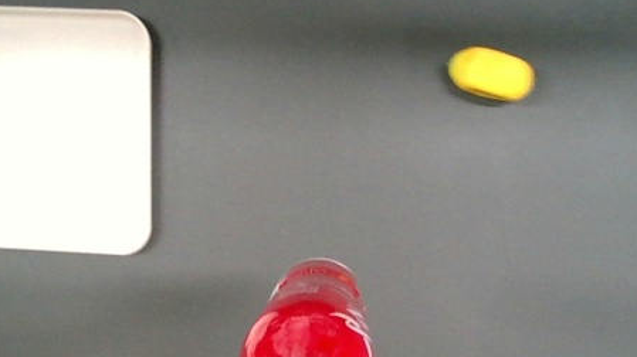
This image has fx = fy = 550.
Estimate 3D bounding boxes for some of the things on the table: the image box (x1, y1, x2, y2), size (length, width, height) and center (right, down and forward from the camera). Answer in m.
- yellow oval object: [447, 47, 535, 102]; [0.085, 0.045, 0.045]; [0.176, -0.105, 0.578] m

